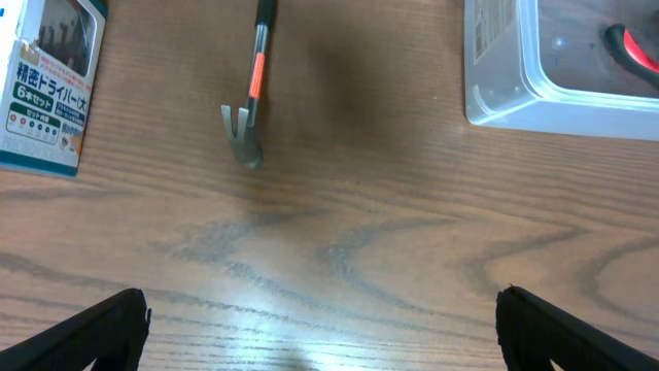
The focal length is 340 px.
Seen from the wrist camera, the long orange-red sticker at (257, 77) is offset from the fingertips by 52 mm to the left.
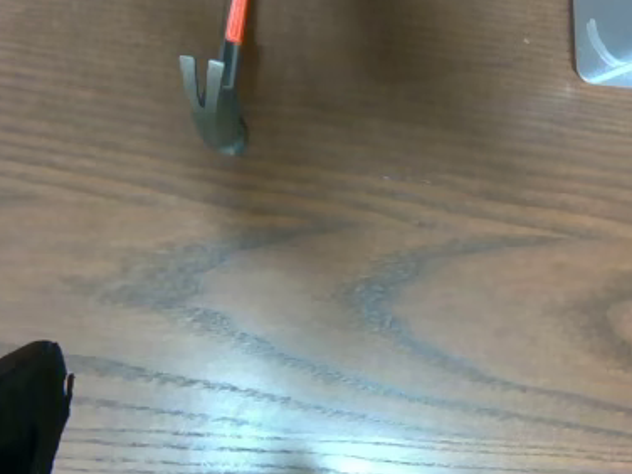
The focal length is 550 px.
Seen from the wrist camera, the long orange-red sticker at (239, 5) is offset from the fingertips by 56 mm to the left.
